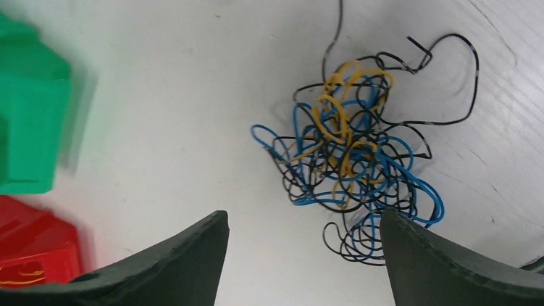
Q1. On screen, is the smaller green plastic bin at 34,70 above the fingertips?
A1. Yes.

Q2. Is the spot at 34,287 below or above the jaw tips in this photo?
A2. Below.

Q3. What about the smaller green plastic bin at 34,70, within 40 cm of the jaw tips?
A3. Yes.

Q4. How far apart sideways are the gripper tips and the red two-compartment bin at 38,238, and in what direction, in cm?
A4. left: 26.9

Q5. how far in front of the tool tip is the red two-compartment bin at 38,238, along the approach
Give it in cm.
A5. 6.7

